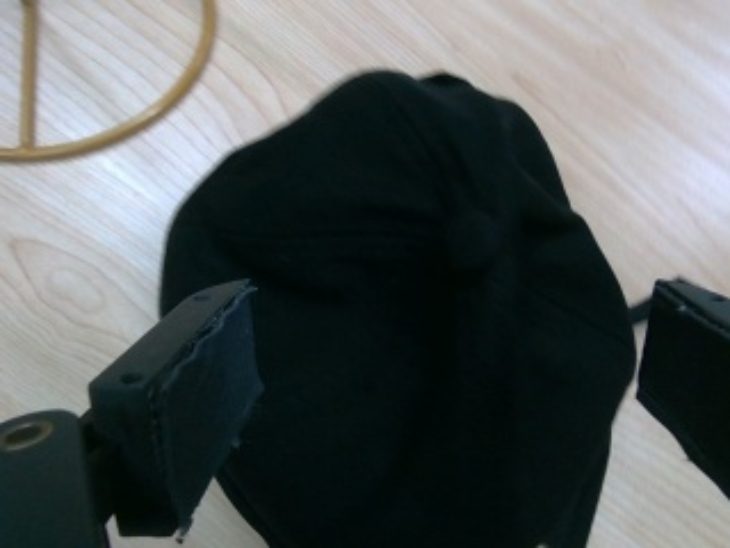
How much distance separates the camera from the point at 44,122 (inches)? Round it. It's about 9 in away.
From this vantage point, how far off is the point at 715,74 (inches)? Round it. I'd say 12 in.
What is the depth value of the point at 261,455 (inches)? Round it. The depth is 7 in.
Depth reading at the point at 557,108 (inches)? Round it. I'd estimate 11 in.
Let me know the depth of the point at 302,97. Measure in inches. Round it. Looks like 10 in.
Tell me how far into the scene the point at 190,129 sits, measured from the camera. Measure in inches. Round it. Close to 9 in.
